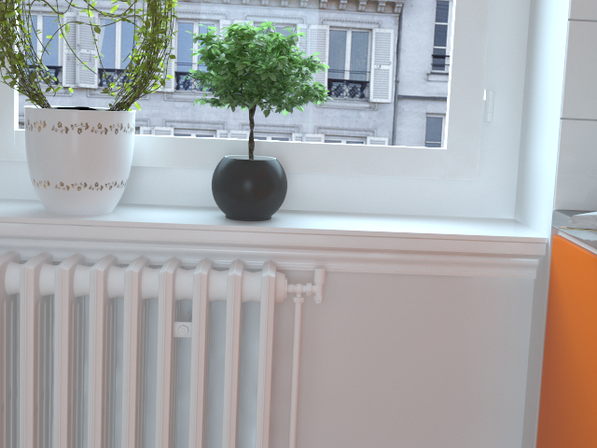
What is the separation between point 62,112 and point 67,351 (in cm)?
45

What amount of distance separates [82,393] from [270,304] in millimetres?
453

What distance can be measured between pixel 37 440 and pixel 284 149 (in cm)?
77

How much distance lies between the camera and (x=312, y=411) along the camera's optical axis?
1740 millimetres

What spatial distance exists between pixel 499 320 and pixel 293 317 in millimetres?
428

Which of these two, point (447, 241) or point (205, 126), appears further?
point (205, 126)

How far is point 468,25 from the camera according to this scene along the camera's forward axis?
5.81 ft

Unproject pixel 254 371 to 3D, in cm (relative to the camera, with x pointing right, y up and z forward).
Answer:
(-9, -30, 173)

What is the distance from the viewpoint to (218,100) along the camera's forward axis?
1680 millimetres

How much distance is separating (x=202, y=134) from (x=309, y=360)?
54cm

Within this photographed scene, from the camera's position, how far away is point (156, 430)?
160 centimetres

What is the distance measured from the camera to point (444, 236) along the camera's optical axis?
5.30 ft

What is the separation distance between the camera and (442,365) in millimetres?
1727

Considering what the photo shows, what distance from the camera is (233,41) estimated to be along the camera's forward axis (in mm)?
1607

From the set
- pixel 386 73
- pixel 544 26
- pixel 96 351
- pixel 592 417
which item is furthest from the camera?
pixel 386 73

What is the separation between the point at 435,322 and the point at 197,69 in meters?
0.74

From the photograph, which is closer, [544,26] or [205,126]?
[544,26]

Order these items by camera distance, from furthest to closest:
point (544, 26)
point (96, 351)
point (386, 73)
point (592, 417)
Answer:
point (386, 73)
point (544, 26)
point (96, 351)
point (592, 417)

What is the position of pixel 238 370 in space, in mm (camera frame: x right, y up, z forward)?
(-114, -278, 1596)

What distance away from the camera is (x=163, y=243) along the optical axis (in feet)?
5.41

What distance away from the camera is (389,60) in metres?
1.79

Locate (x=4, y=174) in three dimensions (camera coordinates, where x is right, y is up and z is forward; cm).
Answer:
(-65, 11, 184)

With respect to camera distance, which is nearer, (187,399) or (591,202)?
(591,202)
